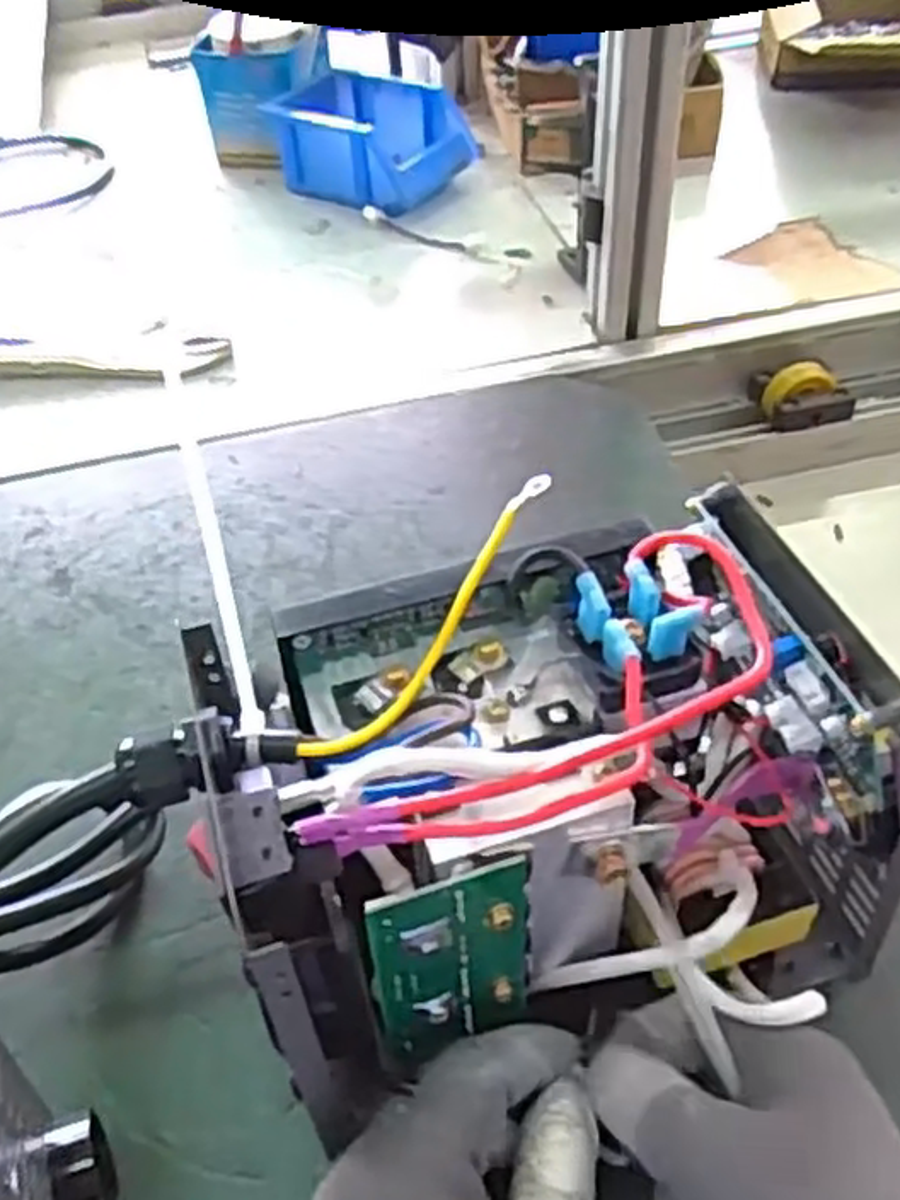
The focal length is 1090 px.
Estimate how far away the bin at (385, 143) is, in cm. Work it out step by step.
Edges: (266, 115), (478, 151)
True size ~ 18.0 cm
Size in pixels = sqrt((478 - 266)**2 + (151 - 115)**2) = 215 px
Depth = focal length * true size / size in pixels = 1090 * 18.0 / 215 = 91.3 cm
